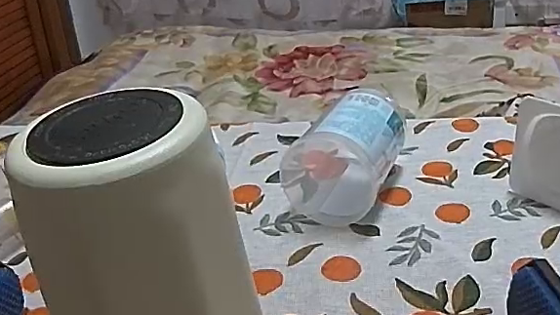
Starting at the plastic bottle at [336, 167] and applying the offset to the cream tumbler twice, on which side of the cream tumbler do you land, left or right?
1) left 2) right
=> 1) left
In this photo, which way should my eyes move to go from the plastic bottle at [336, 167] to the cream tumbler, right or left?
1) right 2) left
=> 2) left
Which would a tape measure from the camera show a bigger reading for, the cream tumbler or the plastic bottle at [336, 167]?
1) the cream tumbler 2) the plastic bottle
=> 2) the plastic bottle
